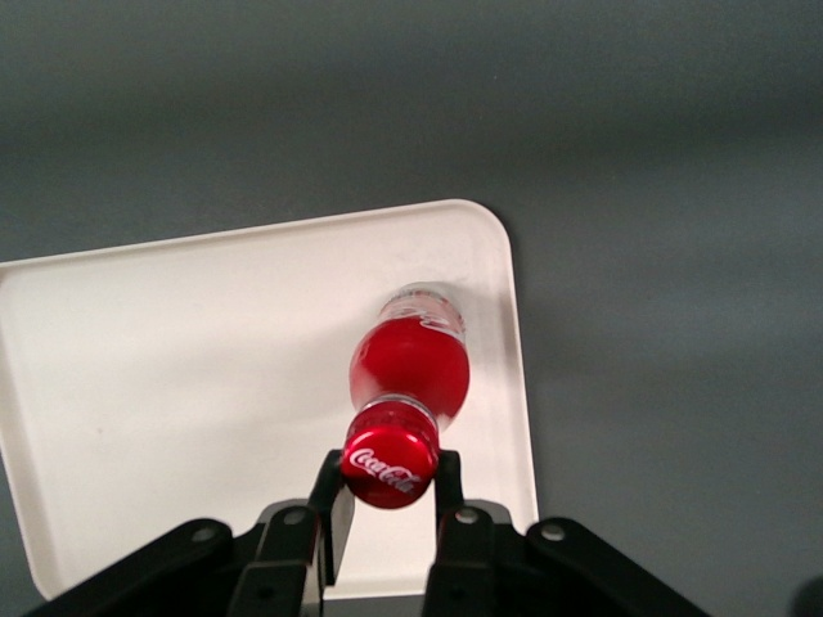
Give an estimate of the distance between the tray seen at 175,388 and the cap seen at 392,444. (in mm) 262 millimeters
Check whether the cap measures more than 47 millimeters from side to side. no
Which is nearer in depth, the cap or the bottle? the cap
